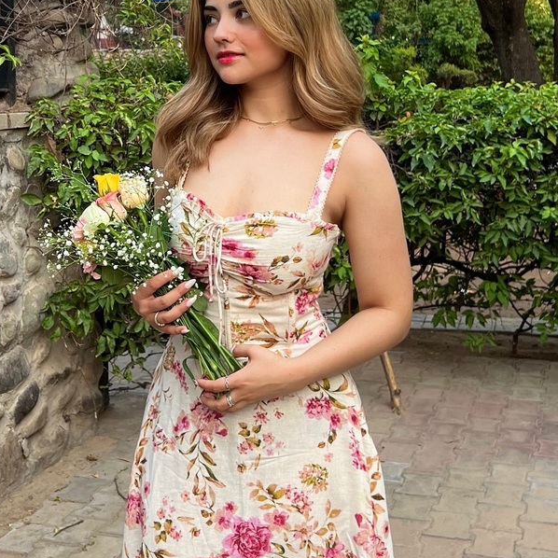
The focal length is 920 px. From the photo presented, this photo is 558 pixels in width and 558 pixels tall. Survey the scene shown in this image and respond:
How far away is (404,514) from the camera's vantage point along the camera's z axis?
416 centimetres

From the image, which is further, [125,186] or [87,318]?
[87,318]

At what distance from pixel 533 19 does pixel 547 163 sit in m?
16.7

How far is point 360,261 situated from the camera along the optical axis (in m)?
1.97

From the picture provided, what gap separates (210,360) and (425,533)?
238 centimetres

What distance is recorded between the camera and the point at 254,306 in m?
1.99

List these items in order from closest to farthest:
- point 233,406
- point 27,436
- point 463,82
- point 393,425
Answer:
point 233,406
point 27,436
point 393,425
point 463,82

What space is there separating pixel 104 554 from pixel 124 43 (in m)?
2.66

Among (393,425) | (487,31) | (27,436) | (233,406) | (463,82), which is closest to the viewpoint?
(233,406)

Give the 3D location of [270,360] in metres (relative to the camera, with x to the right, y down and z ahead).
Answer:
(-0.02, 0.16, 1.86)

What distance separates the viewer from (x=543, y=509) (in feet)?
13.7

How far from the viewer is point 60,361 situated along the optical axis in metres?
4.56

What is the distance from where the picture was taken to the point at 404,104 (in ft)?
18.9

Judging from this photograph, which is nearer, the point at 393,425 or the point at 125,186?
the point at 125,186

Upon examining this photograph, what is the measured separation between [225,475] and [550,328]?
4.51 m

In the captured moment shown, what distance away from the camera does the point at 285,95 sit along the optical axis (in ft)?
6.80

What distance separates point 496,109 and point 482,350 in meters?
1.82

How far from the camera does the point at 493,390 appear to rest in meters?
5.81

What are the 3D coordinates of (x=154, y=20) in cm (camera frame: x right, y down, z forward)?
(-69, -144, 501)

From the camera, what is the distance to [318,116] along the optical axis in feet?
6.50

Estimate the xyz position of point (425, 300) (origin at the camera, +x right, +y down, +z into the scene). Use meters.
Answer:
(1.02, 0.15, 6.49)

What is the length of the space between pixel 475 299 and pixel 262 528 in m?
4.80

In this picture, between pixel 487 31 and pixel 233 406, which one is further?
pixel 487 31
